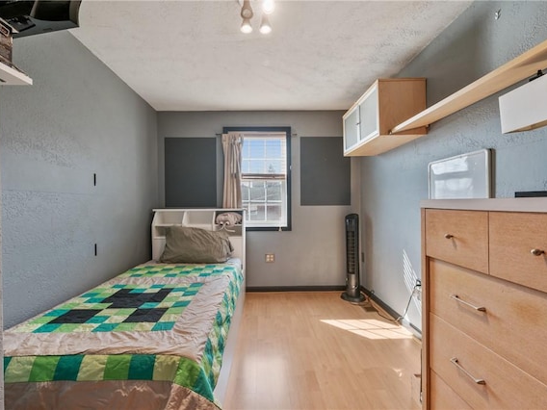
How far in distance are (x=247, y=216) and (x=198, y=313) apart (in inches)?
90.3

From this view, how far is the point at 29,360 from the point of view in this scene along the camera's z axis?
3.52 feet

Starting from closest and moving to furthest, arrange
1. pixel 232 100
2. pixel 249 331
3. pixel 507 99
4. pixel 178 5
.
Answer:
pixel 507 99
pixel 178 5
pixel 249 331
pixel 232 100

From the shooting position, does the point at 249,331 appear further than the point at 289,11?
Yes

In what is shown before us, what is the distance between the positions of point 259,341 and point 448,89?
2515mm

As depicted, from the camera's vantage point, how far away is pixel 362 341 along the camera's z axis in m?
2.38

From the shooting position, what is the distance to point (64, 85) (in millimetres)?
1880

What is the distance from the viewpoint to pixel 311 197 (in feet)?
12.2

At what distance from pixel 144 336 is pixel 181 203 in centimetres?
260

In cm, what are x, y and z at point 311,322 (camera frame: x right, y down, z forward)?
(38, 121, 274)

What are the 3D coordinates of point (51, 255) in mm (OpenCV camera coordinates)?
(-1487, 338, 1744)

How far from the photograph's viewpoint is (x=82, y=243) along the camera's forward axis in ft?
6.73

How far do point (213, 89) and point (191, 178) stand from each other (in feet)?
4.16

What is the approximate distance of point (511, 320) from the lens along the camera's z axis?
0.80 m

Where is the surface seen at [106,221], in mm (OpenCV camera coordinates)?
(-1530, 154, 2397)

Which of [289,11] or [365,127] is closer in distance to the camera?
[289,11]

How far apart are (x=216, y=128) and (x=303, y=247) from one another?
80.6 inches

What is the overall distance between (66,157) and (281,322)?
2374mm

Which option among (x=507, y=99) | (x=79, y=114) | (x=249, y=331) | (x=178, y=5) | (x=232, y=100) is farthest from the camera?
(x=232, y=100)

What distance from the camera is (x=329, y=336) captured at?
8.08 feet

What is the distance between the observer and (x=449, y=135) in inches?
77.4

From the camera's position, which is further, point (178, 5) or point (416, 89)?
point (416, 89)

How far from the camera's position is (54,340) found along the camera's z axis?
120cm
